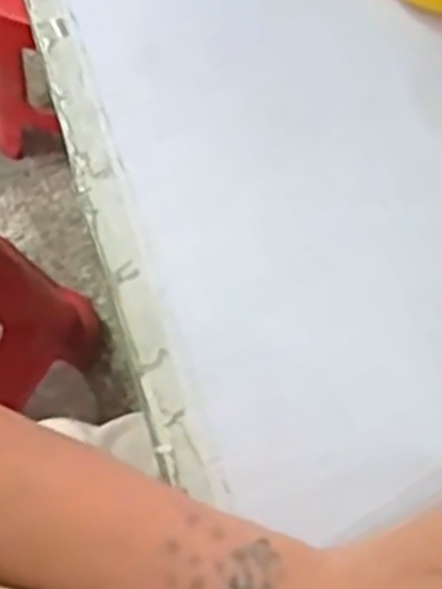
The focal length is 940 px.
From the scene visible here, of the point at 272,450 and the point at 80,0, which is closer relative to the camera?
the point at 272,450

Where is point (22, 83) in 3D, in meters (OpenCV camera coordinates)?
(-0.225, -0.239, 1.073)

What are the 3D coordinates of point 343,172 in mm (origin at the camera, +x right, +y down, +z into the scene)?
(58, -57, 442)

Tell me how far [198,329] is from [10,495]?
0.125 metres

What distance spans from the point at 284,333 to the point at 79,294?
75.9cm

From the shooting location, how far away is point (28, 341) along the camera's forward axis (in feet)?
3.260

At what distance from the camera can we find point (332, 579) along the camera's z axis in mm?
346

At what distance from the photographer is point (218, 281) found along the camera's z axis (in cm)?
42.9

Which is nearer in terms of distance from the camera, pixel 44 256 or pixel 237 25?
pixel 237 25

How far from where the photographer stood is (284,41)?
18.22 inches

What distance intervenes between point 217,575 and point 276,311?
5.15 inches

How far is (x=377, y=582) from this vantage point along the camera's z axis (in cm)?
34.6

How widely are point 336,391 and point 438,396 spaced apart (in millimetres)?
45

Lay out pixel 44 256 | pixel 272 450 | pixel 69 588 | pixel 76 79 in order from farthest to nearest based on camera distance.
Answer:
pixel 44 256 → pixel 76 79 → pixel 272 450 → pixel 69 588

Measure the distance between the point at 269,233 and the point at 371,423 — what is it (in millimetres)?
99

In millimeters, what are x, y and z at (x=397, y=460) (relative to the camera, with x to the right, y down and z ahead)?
(77, 72, 405)

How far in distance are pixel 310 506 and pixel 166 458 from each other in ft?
0.214

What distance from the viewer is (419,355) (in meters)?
0.417

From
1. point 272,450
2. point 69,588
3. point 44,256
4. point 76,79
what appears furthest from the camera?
point 44,256

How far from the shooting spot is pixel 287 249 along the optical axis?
1.422 ft

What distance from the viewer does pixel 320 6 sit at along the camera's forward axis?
1.525 feet

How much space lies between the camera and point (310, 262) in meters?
0.431

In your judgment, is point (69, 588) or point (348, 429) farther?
point (348, 429)
